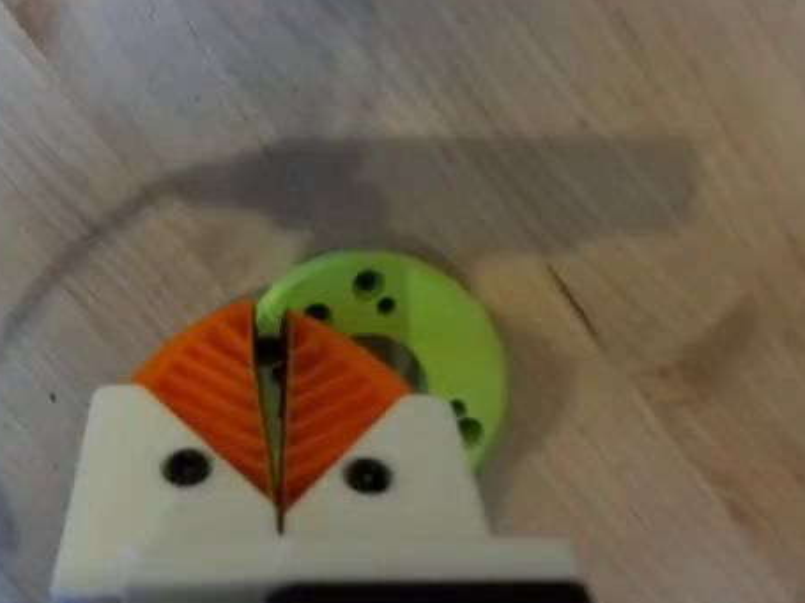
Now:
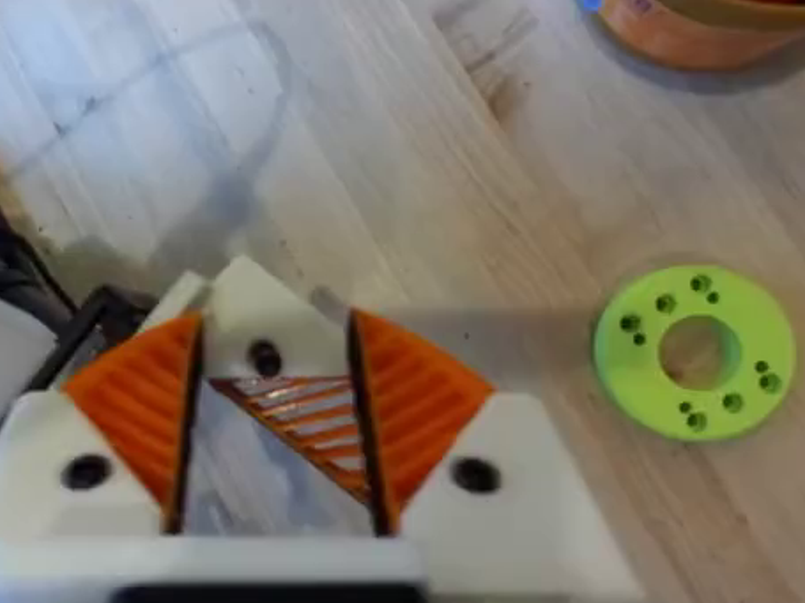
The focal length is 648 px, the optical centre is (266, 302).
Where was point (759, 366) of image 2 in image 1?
[457, 406]
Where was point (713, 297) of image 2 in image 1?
[387, 306]
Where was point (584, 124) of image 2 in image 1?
[171, 35]
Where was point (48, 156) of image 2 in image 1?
out of view
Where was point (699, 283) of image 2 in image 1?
[370, 281]
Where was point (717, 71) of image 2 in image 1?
out of view
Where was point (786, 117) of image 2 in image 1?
out of view
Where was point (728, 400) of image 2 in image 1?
hidden
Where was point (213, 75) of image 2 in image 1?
out of view
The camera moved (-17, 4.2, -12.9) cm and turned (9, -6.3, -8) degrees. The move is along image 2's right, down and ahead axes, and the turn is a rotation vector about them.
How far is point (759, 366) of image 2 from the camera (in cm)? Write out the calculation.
Match in image 1: (457, 406)
Lens distortion: small
Without the rotation = (457, 406) rotated by (-9, 6.3, 8) degrees = (522, 554)
Parallax in x = 522 - 759 = -237 px
Pixels from centre = 522 - 266 = 256 px
Depth = (focal length × move right - pixels from centre × move ahead) / parallax = (648 × (-17) - 256 × (-12.9)) / (-237) = (-11016 - (-3302.4)) / (-237) = -7713.6 / (-237) = 32.5 cm
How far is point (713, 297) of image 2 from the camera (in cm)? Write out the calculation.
Match in image 1: (387, 306)
Lens distortion: small
Without the rotation = (387, 306) rotated by (-9, 6.3, 8) degrees = (456, 433)
Parallax in x = 456 - 713 = -257 px
Pixels from centre = 456 - 266 = 190 px
Depth = (focal length × move right - pixels from centre × move ahead) / parallax = (648 × (-17) - 190 × (-12.9)) / (-257) = (-11016 - (-2451)) / (-257) = -8565 / (-257) = 33.3 cm
